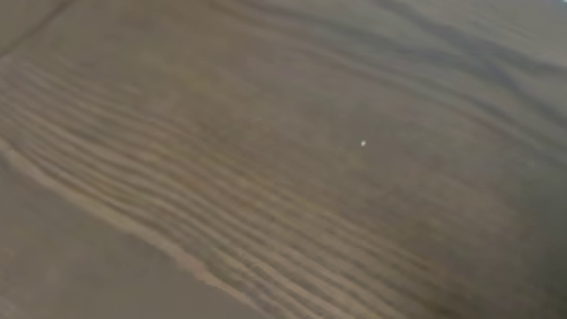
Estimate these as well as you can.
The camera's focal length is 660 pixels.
Relative to the surface at 531,157, the surface at 391,31 is further back by 3.6 inches.
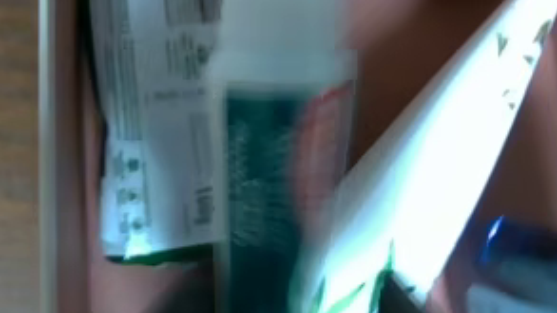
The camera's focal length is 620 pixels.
Relative to the surface at 242,128, the surface at 419,137 is further back by 2.8 inches.
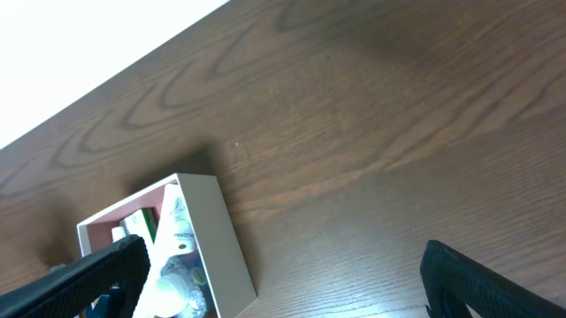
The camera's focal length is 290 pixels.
Relative to the surface at 273,243, the surface at 37,199 is further back by 7.2 inches.
